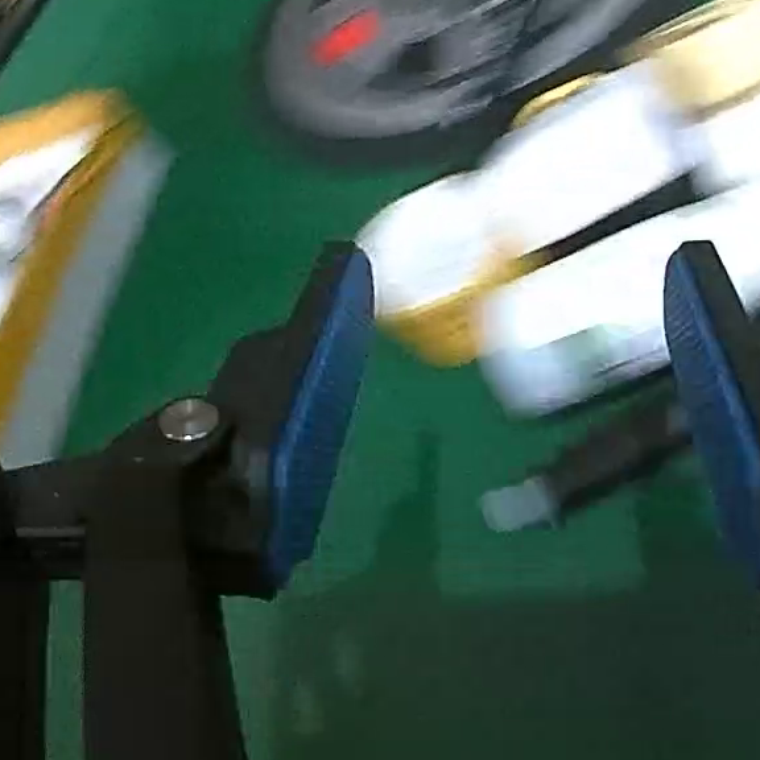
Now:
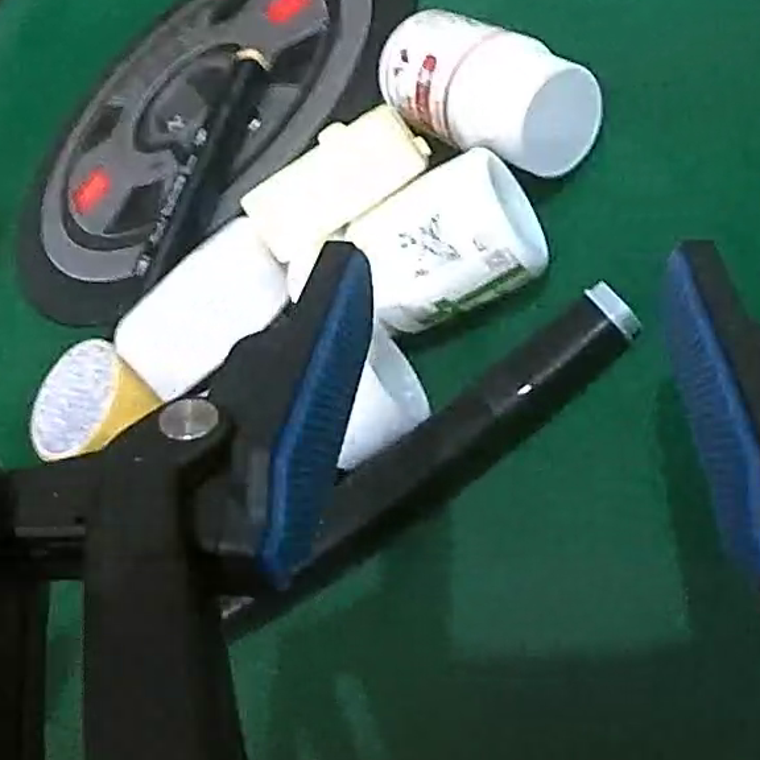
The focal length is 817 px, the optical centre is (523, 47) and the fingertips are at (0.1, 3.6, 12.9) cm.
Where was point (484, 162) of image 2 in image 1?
out of view
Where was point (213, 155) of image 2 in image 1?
[526, 8]
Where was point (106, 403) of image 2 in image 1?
[471, 248]
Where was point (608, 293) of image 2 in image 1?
out of view
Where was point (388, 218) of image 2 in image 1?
out of view
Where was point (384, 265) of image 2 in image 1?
out of view
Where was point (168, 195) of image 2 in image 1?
[462, 48]
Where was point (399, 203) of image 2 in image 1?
out of view
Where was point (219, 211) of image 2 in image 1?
[531, 66]
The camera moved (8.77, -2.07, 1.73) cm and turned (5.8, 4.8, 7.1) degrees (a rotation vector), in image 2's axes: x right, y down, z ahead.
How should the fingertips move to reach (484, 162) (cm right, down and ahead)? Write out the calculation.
Match in image 1: out of view, so can't triangulate
Estimated depth ≈ 18.8 cm
Right of the camera = (x − centre x) × depth / focal length = (484 − 523) × 18.8 / 817 = -0.9 cm
Down from the camera = (y − centre y) × depth / focal length = (162 − 47) × 18.8 / 817 = 2.6 cm
From the fingertips = (right, down, depth) − fingertips = (-0.9, 2.6, 18.8) − (0.1, 3.6, 12.9) = (-1.0, -1.0, 5.9) cm
Would closing now pinch that exact spot? no
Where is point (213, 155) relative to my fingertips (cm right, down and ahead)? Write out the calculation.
Match in image 1: (526, 8)
Lens distortion: too large to triangulate
Estimated depth ≈ 28.7 cm
Right of the camera ≈ -11.6 cm
Down from the camera ≈ 4.0 cm
From the fingertips = (right, down, depth) − fingertips = (-11.6, 4.0, 28.7) − (0.1, 3.6, 12.9) = (-11.7, 0.4, 15.8) cm
Would closing now pinch that exact spot? no
